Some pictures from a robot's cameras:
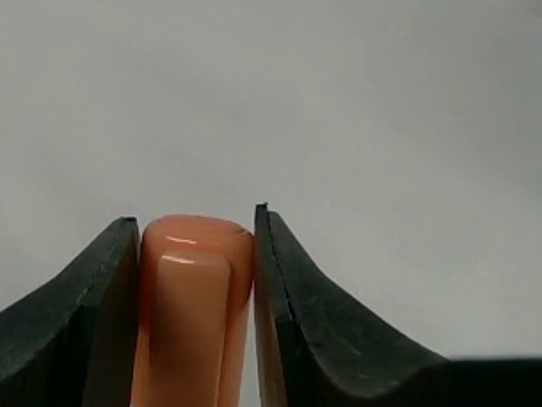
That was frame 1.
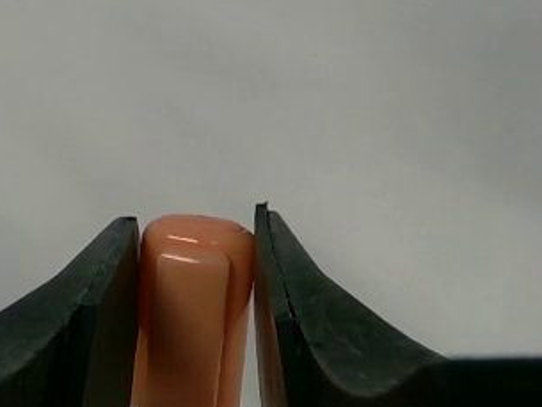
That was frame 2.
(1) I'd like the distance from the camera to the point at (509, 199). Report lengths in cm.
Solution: 28.8
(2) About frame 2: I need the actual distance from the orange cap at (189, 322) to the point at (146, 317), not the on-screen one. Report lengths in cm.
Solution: 0.8
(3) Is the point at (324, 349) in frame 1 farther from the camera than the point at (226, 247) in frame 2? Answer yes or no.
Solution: no
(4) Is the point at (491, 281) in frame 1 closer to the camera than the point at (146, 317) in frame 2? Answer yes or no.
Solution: no
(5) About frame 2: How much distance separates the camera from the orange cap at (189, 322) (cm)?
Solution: 13.4
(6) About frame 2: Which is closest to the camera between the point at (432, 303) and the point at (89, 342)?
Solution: point at (89, 342)
